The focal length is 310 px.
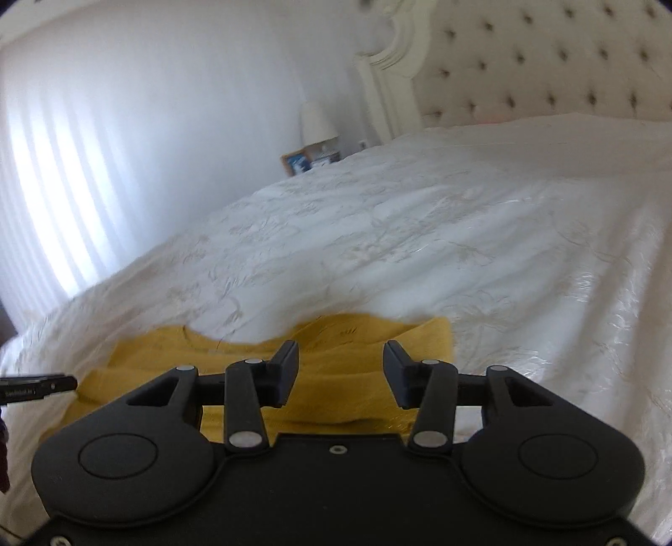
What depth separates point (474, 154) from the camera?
63.0cm

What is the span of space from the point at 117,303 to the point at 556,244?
755 mm

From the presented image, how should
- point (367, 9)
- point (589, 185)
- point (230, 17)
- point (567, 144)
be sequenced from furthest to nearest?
point (230, 17), point (367, 9), point (567, 144), point (589, 185)

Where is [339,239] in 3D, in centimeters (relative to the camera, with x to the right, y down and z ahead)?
(-0.2, -5.3, 45.3)

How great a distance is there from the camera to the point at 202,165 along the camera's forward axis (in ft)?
4.683

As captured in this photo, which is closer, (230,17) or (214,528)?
(214,528)

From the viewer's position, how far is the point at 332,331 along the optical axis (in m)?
0.287

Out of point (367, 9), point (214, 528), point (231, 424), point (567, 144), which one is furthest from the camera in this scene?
point (367, 9)

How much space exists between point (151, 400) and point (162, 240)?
1548mm

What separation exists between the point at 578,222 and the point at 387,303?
0.834 feet

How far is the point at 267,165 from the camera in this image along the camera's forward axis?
5.430 ft

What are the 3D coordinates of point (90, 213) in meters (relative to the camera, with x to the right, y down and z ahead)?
(-1.174, -0.291, 1.103)

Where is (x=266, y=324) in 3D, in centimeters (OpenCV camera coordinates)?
(-8.2, 5.3, 33.5)

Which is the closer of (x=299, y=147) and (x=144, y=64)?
(x=144, y=64)

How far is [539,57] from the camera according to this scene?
0.680m

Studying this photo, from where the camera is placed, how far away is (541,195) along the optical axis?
0.351m

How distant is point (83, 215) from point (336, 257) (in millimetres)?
1399

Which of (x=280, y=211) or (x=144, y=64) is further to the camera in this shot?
(x=144, y=64)

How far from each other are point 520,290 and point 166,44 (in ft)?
6.088

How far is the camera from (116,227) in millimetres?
1200

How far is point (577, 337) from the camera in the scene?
0.187m

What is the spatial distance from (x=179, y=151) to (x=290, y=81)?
800 mm

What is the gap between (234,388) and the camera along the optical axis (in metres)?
0.078
